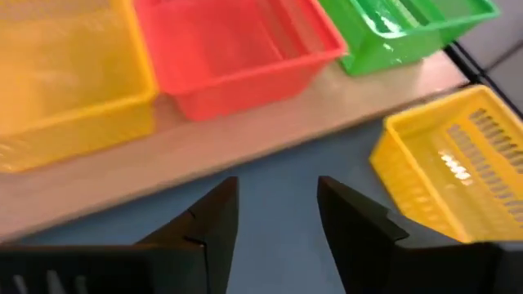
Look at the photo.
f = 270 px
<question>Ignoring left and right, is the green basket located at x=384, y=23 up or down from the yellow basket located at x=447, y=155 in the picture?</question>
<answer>Up</answer>
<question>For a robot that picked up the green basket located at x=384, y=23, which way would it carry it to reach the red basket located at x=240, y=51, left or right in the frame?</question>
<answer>Left</answer>
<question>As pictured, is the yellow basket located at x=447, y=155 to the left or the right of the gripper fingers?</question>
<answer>Right</answer>
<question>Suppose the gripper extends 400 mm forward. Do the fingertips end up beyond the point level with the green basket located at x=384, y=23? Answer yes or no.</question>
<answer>Yes</answer>
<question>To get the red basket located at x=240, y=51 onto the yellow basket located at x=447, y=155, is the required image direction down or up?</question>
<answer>Down</answer>
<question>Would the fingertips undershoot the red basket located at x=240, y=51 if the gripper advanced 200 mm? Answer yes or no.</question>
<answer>No</answer>
